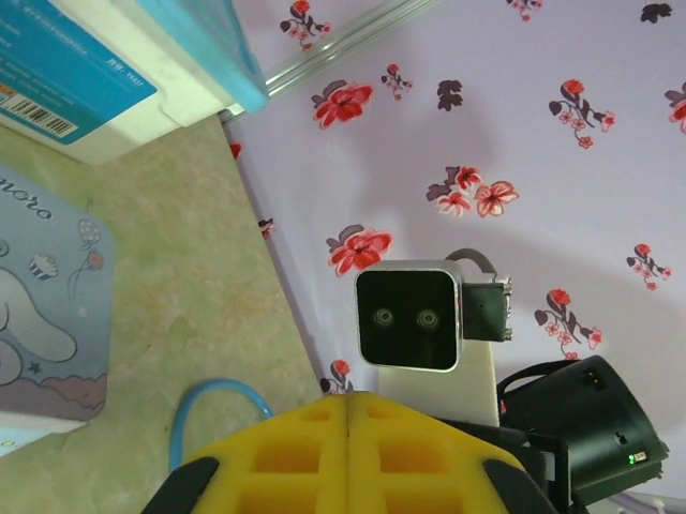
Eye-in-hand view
<question>Tell me if the point at x=527, y=120 is nearer to the camera than 40 cm.</question>
<answer>no</answer>
<question>quick q: the point at x=625, y=208 under 30 cm from the cam?</question>
<answer>no</answer>
<question>Determine whether the point at x=462, y=49 or the point at x=45, y=300 is closer to the camera. Reply in plain English.</question>
<answer>the point at x=45, y=300</answer>
<question>Please report the distance between the lens and the point at x=228, y=300. Report lengths in centimeters. Reply in plain English.</question>
<answer>The depth is 52.6 cm.</answer>
<question>Next, the distance between the point at x=565, y=423 and the point at x=228, y=300. Report lengths in centimeters. Reply in plain English.</question>
<answer>About 40.9 cm apart.</answer>
<question>Tell me how far into the scene the point at x=565, y=423 sits, measured from the camera. Report lengths in centimeters. Reply in plain English.</question>
<answer>It's about 20.7 cm away.</answer>
<question>Length of the straight line joining the point at x=43, y=416 and the point at x=625, y=208, in centimeters? Reply in plain English.</question>
<answer>Roughly 74.4 cm in a straight line.</answer>
